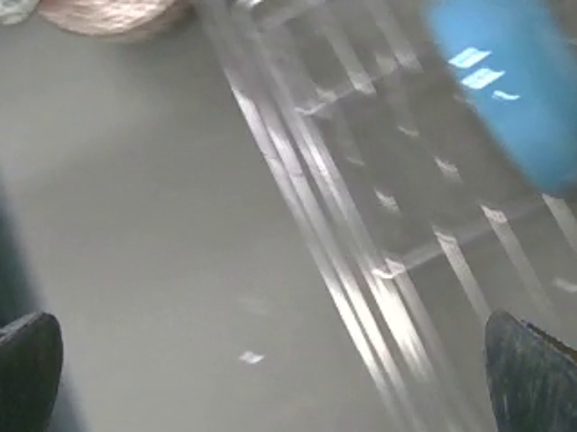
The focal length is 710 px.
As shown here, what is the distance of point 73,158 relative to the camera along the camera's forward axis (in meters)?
0.486

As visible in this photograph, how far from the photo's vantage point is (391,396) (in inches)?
15.88

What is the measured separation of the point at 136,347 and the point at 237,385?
72 millimetres

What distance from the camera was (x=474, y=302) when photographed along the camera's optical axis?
1.318ft

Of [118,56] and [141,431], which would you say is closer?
[141,431]

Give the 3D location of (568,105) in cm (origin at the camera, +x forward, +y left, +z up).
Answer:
(31.9, -12.6, 5.0)

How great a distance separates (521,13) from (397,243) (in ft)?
0.486

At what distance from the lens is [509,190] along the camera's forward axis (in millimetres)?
409

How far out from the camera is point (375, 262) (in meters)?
0.420

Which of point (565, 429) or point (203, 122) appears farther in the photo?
point (203, 122)

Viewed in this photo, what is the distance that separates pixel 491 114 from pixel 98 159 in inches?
10.72

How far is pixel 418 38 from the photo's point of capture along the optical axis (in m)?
0.440

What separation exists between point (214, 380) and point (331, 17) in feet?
0.790

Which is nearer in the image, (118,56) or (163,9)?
(163,9)

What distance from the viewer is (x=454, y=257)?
1.343 ft

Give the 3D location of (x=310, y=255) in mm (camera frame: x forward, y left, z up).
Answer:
(431, -13, -24)

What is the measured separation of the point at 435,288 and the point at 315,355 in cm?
8.0

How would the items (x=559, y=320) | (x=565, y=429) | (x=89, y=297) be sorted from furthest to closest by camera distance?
(x=89, y=297)
(x=559, y=320)
(x=565, y=429)

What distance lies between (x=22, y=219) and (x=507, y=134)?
330 millimetres

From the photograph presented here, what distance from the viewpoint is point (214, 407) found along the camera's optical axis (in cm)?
42.8

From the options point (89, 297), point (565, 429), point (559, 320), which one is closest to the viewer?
point (565, 429)

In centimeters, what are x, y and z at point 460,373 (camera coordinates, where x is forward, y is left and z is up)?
(39.7, -9.7, -8.9)

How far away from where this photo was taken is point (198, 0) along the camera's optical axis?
19.08 inches
